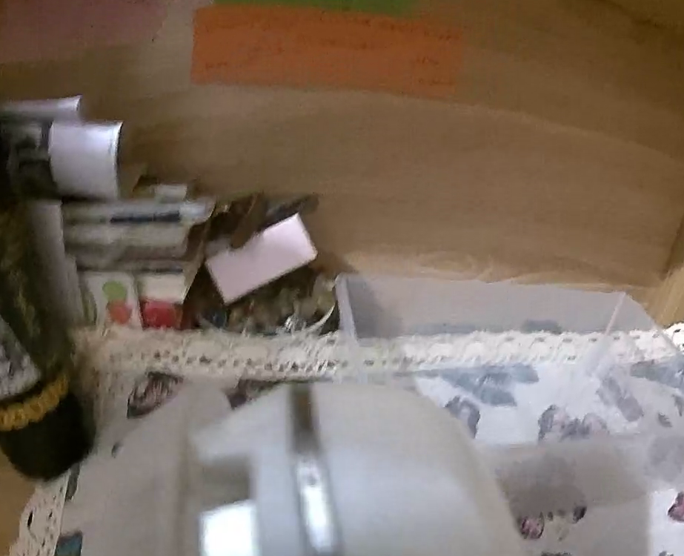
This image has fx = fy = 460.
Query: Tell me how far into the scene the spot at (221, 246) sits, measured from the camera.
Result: 30.3 cm
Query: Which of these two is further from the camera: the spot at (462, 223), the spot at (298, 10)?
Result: the spot at (462, 223)
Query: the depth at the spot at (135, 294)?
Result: 26.3 cm
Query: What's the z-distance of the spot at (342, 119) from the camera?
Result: 35.0 cm
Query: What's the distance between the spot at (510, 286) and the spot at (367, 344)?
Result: 11.7 cm
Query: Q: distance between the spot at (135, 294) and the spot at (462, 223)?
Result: 28.4 cm
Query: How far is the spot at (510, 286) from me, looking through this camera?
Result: 32.0 cm
